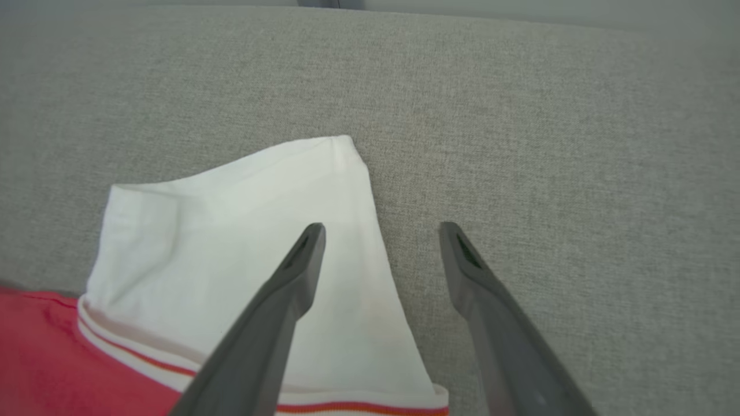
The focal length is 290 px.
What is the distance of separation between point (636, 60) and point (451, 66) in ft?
0.359

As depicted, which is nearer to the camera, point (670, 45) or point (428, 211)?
point (428, 211)

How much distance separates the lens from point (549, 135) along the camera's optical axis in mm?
147

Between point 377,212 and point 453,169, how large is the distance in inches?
1.75

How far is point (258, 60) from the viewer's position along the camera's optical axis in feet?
0.573

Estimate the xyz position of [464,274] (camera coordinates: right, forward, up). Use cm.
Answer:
(2.7, 8.1, -1.9)

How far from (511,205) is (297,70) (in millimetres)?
142

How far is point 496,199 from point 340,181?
0.250 feet

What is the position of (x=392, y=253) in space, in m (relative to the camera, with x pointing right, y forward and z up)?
(0.011, 0.132, -0.021)

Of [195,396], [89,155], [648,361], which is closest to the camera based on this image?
[195,396]

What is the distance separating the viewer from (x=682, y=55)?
0.528 feet

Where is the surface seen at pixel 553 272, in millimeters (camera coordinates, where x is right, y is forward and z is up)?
(83, 128, -29)

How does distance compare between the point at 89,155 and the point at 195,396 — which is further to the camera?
the point at 89,155

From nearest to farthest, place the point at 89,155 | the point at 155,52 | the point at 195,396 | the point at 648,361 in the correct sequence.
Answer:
the point at 195,396
the point at 648,361
the point at 89,155
the point at 155,52

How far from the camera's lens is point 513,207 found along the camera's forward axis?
13.7 cm

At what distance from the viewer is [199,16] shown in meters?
0.194

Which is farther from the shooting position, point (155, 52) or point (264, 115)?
point (155, 52)

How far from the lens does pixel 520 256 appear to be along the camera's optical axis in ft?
0.427

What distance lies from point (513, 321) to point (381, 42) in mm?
171

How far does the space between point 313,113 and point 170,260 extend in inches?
4.01

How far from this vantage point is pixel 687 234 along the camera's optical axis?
0.425ft

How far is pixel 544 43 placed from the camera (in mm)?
168

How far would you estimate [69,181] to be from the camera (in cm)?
15.4
